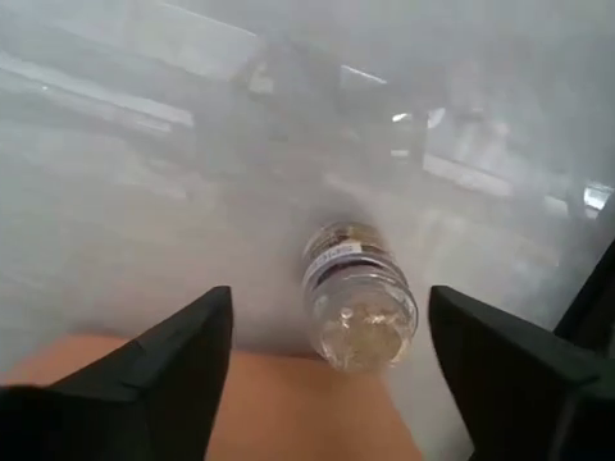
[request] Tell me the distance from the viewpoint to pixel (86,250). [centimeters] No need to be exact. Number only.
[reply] 19
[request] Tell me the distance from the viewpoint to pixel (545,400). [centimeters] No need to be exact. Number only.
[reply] 6
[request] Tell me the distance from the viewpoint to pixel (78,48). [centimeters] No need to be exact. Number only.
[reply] 16
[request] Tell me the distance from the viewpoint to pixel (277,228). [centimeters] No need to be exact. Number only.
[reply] 19
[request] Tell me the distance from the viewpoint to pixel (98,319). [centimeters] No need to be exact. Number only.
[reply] 20
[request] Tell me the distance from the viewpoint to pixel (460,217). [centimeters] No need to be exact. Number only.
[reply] 19
